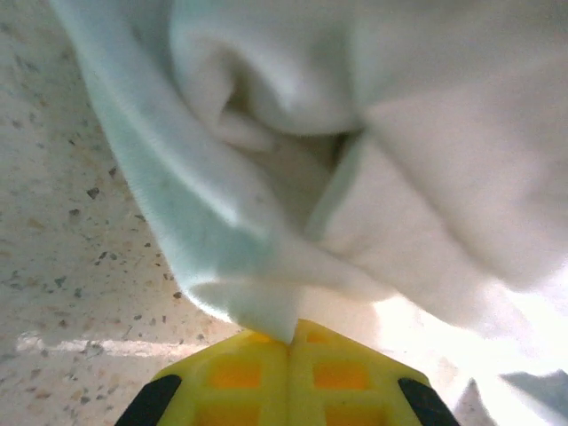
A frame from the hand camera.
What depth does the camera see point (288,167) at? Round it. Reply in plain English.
0.09 meters.
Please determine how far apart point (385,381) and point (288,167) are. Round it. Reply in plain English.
It comes to 0.05 meters.
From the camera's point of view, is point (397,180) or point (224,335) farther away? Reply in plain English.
point (224,335)
